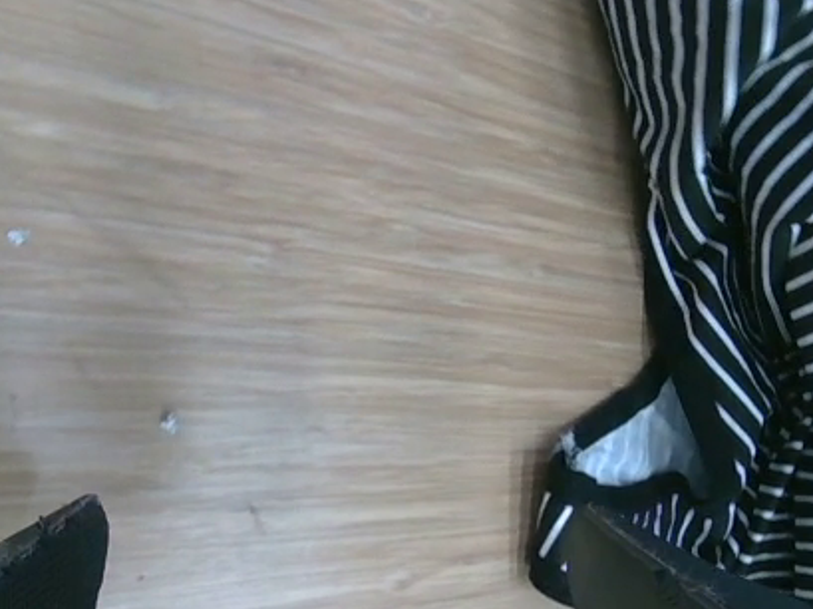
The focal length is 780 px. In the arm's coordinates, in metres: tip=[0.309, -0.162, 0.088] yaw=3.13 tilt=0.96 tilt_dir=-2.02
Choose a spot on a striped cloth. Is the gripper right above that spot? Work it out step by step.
Striped cloth: at (802, 438)
Where the gripper would land: (197, 479)
Error right in the image ≈ 0.213 m
Error up in the image ≈ 0.007 m
Image right, in the arm's axes = (cos(yaw), sin(yaw)) = (cos(3.13), sin(3.13)) = (-1.000, 0.012)
Image up, in the arm's axes = (-sin(yaw), cos(yaw)) = (-0.012, -1.000)
Move = error right × image right + error up × image up = 0.213 × (-1.000, 0.012) + 0.007 × (-0.012, -1.000) = (-0.213, -0.004) m
New position = tip + move = (0.309, -0.162) + (-0.213, -0.004) = (0.096, -0.166) m
Length of the move = √((-0.213)² + (-0.004)²) = 0.213 m
Lined up (within 0.02 m)? 0.213 ≥ 0.02, so no
